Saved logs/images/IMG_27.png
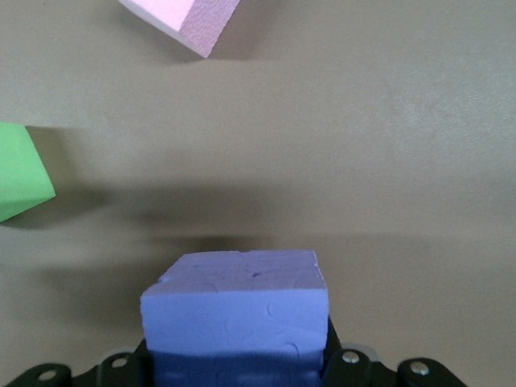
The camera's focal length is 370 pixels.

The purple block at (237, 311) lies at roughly 0.114 meters from the camera.
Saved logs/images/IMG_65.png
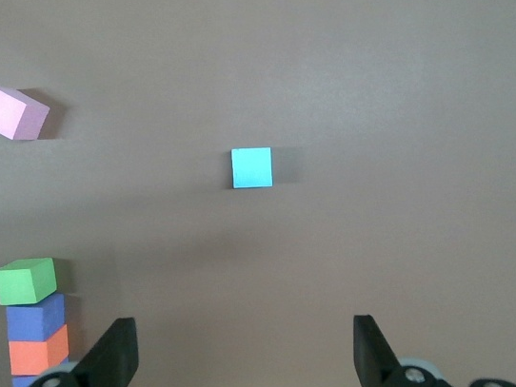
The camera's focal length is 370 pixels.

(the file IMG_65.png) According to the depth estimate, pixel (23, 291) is 0.597 meters from the camera.
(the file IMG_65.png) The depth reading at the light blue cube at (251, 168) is 0.554 meters.
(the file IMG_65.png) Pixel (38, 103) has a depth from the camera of 0.602 meters.
